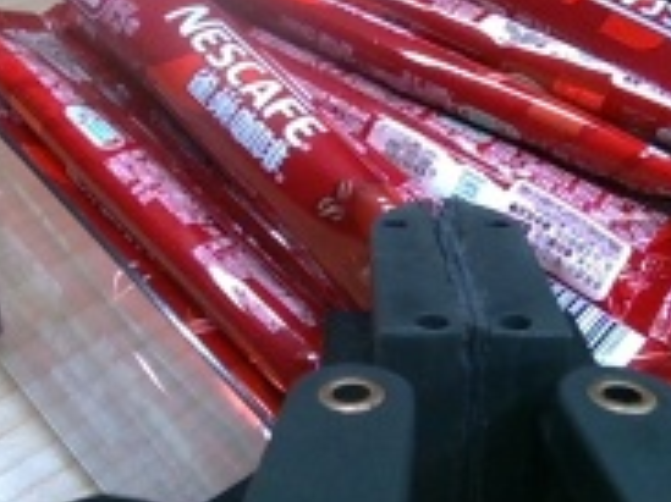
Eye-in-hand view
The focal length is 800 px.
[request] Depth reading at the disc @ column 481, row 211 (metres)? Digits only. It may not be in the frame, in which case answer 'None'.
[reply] None
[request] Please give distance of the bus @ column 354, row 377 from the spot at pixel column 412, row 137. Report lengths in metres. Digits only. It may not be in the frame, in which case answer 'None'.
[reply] None
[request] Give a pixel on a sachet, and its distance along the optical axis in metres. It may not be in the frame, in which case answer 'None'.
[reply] column 225, row 133, 0.137 meters
